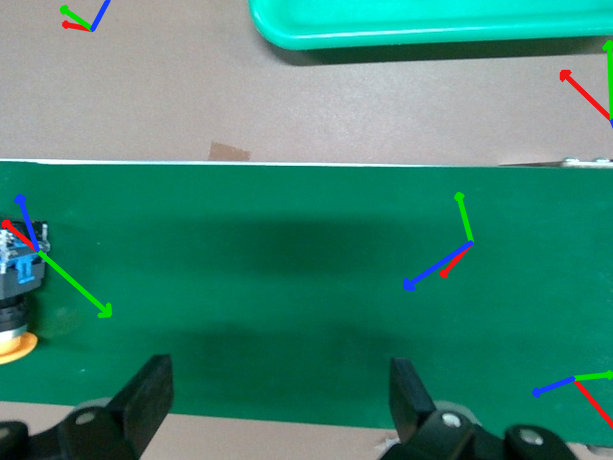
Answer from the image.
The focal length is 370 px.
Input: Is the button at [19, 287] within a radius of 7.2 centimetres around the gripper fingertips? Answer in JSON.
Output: {"estimate": false}
